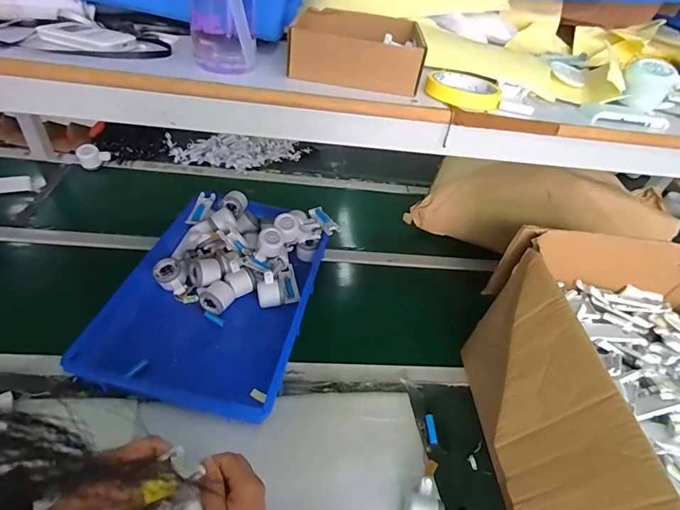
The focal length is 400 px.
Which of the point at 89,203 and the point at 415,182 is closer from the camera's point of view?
the point at 89,203

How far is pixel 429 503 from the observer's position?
60.5cm

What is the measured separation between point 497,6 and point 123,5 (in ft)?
1.912

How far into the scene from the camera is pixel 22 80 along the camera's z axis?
410 mm

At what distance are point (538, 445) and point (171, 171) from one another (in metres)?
1.158

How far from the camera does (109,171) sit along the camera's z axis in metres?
1.182

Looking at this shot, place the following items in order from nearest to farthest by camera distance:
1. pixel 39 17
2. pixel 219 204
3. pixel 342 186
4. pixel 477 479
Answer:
1. pixel 39 17
2. pixel 477 479
3. pixel 219 204
4. pixel 342 186

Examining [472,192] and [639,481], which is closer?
[639,481]

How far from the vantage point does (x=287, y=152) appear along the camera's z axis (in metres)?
1.348

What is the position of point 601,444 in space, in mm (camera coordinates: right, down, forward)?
(302, 219, 461)

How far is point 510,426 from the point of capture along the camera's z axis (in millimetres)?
559

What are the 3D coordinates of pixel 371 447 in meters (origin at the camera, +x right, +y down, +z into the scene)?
(0.055, 0.337, 0.696)

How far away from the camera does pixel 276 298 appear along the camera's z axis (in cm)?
86.5

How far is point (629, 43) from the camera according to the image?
68.2 cm

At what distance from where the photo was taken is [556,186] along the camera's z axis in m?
1.026

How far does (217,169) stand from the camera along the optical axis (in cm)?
123.3

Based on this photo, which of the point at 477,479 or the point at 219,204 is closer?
the point at 477,479

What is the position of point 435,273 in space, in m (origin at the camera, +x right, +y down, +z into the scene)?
(0.242, 0.048, 1.010)

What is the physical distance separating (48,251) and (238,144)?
0.606 meters

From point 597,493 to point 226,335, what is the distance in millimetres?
653

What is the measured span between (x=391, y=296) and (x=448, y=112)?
0.569 meters

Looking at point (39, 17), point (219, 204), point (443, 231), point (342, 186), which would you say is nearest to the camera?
point (39, 17)

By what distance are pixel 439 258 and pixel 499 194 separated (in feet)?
0.748
